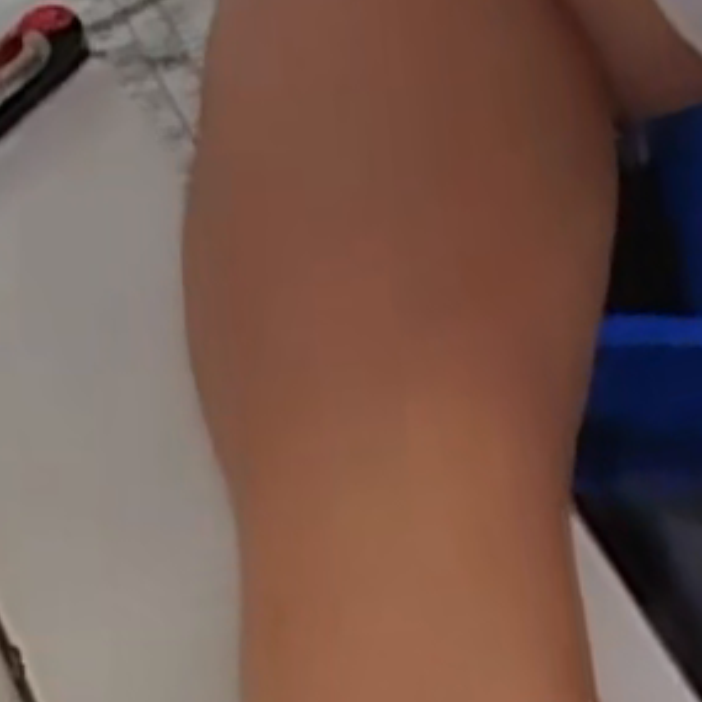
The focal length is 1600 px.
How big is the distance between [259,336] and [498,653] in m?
0.073

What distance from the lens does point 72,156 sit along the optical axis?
364 mm

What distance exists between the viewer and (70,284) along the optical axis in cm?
34.1

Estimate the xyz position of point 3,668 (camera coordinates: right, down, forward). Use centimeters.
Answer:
(-6.6, 6.0, 30.4)

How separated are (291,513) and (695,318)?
23.50 inches

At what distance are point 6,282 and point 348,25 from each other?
9.7cm

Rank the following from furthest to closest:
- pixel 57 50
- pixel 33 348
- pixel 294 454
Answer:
pixel 57 50
pixel 33 348
pixel 294 454

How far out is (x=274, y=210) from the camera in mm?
286

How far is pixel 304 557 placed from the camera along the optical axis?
25.8 centimetres

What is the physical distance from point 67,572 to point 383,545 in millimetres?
84

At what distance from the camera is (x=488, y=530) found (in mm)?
257

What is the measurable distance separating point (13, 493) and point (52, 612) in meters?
0.026

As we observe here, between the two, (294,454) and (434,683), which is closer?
(434,683)

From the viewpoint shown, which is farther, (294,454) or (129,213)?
(129,213)

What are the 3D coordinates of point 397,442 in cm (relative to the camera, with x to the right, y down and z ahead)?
(0.8, 1.5, 26.6)

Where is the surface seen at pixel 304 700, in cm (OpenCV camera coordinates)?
(-0.7, 5.3, 24.5)

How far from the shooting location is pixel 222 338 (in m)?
0.287

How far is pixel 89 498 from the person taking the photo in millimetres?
320

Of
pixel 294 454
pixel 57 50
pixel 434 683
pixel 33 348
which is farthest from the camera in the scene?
pixel 57 50

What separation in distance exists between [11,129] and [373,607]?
6.60 inches

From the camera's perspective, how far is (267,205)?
0.939ft

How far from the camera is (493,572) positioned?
25.2cm

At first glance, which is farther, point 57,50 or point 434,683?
point 57,50
